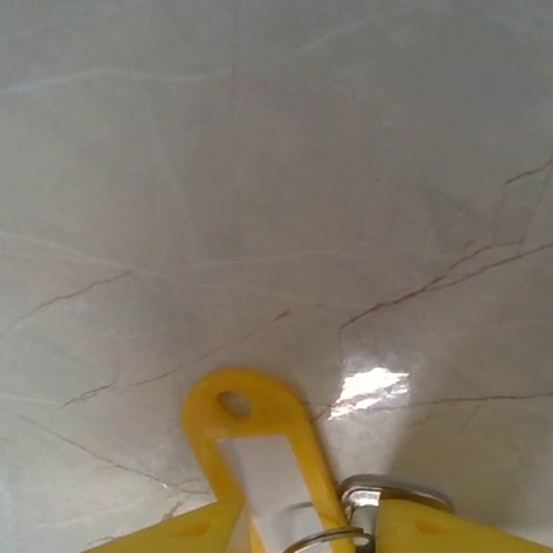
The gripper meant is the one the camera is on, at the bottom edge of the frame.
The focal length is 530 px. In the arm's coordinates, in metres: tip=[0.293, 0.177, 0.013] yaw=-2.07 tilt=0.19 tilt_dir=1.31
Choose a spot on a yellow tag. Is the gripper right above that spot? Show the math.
Yellow tag: at (253, 442)
Going straight down, the gripper lands at: (314, 513)
Error right in the image: about -0.011 m
Error up in the image: about 0.016 m
Image right, in the arm's axes = (cos(yaw), sin(yaw)) = (cos(-2.07), sin(-2.07)) = (-0.479, -0.878)
Image up, in the arm's axes = (-sin(yaw), cos(yaw)) = (0.878, -0.479)
Move = error right * image right + error up * image up = -0.011 * (-0.479, -0.878) + 0.016 * (0.878, -0.479) = (0.019, 0.002) m
Goal = tip + move = (0.293, 0.177) + (0.019, 0.002) = (0.312, 0.179) m
Length of the move = sqrt(0.019^2 + 0.002^2) = 0.019 m
Lined up (within 0.02 m)? 0.019 < 0.02, so yes
